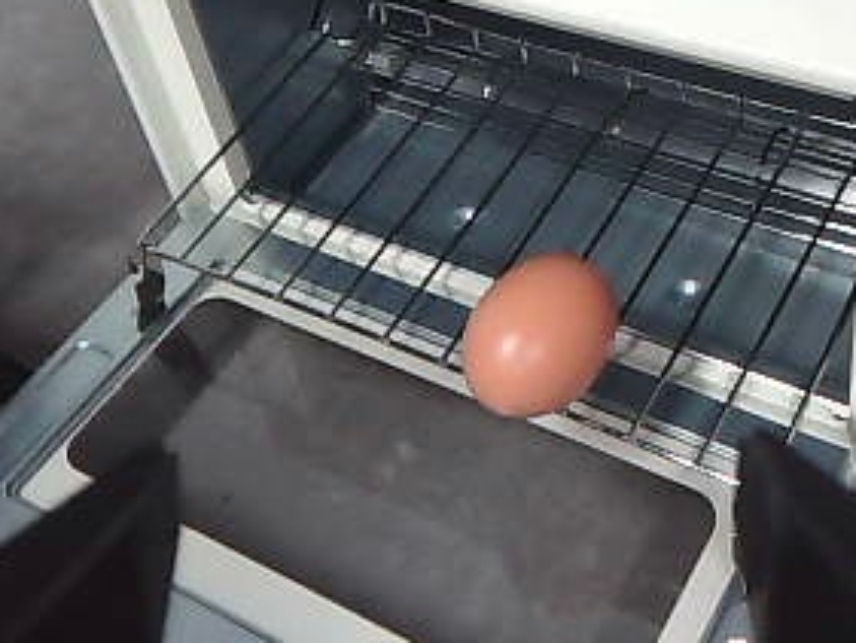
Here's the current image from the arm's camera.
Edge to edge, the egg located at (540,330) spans 4.5 centimeters.
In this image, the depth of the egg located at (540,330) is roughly 44.1 centimeters.
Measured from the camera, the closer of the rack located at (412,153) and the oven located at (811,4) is the oven.
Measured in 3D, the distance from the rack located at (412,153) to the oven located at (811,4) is 27.7 centimeters.
